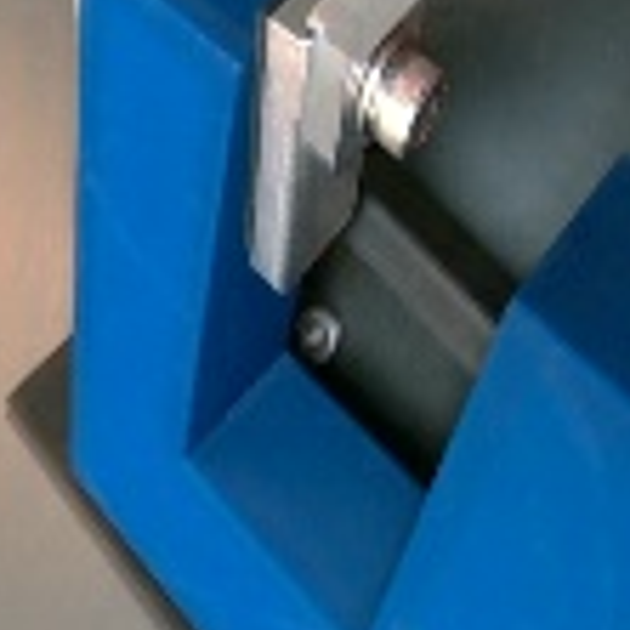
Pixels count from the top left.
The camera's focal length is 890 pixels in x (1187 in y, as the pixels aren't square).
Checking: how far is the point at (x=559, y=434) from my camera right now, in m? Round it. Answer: around 0.11 m
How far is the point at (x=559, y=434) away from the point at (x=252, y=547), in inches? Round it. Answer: around 3 in
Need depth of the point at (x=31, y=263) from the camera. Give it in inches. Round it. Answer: around 10 in
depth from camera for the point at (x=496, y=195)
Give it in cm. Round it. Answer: around 20 cm
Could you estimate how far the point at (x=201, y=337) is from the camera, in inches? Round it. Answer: around 6 in
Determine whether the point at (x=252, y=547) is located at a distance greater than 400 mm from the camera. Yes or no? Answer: no
